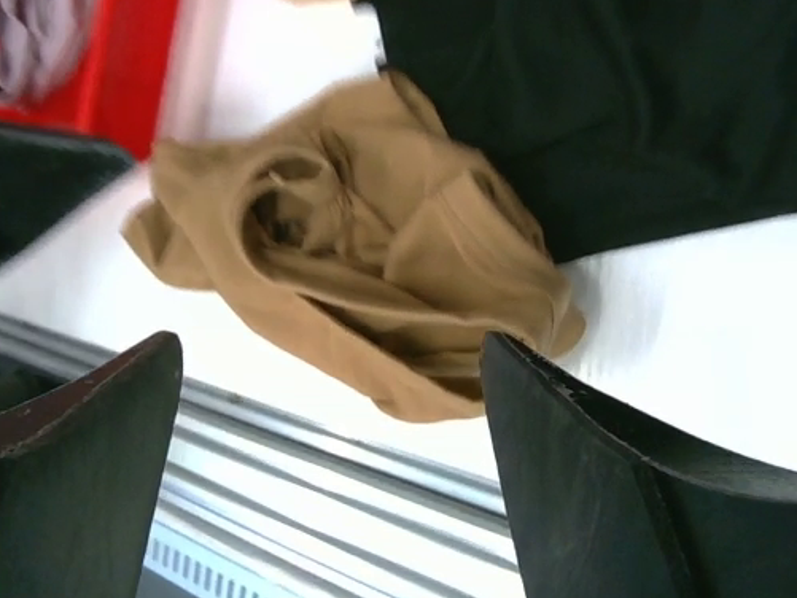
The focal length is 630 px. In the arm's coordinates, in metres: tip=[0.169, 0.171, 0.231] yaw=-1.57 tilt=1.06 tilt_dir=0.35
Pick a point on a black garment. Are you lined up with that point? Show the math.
Black garment: pixel (633, 34)
Spot straight below the gripper: (549, 323)
Gap right in the image ≈ 0.053 m
Gap up in the image ≈ 0.133 m
Image right, in the arm's axes = (cos(yaw), sin(yaw)) = (cos(-1.57), sin(-1.57)) = (0.001, -1.000)
Image up, in the arm's axes = (-sin(yaw), cos(yaw)) = (1.000, 0.001)
Move = gap right × image right + gap up × image up = 0.053 × (0.001, -1.000) + 0.133 × (1.000, 0.001) = (0.133, -0.053) m
Target = tip + move = (0.169, 0.171) + (0.133, -0.053) = (0.302, 0.118) m
Distance to move = √(0.133² + (-0.053)²) = 0.143 m
Lined up (within 0.02 m)? 0.143 ≥ 0.02, so no
